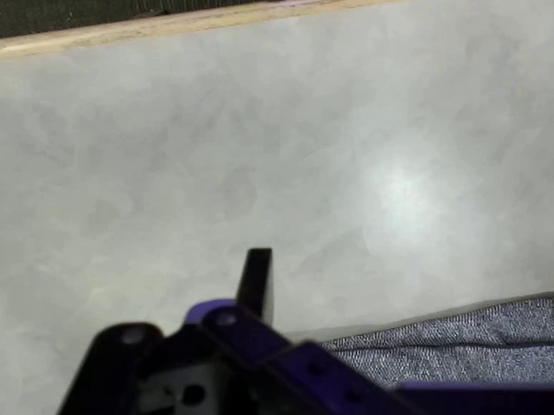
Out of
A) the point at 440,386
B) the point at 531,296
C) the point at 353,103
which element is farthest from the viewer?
the point at 531,296

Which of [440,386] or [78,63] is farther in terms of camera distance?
[78,63]

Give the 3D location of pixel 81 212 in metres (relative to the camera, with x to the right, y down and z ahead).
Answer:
(-0.164, 0.004, 0.459)

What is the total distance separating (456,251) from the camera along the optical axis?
503 millimetres

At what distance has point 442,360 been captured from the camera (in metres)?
0.506

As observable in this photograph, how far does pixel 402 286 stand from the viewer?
20.24 inches

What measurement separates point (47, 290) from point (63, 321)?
35 millimetres

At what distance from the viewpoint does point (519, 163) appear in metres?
0.472

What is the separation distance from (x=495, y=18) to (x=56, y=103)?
1.170 feet

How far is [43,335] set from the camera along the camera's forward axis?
0.503m

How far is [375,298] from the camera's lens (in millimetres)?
518

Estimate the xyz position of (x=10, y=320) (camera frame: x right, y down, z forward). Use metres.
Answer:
(-0.239, 0.102, 0.494)

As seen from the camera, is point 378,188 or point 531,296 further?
point 531,296

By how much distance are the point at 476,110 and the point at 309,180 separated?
0.521ft

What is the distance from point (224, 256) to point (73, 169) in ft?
0.479

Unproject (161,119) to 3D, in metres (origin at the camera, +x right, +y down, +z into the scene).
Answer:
(-0.092, -0.071, 0.432)

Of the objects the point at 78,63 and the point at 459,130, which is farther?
the point at 459,130

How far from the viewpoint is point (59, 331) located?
503 millimetres

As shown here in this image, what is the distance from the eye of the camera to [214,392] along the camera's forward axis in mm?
117

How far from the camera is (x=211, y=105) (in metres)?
0.430

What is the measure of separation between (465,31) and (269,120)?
0.578ft

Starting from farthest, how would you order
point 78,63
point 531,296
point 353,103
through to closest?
point 531,296, point 353,103, point 78,63

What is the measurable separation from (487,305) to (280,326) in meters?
0.217
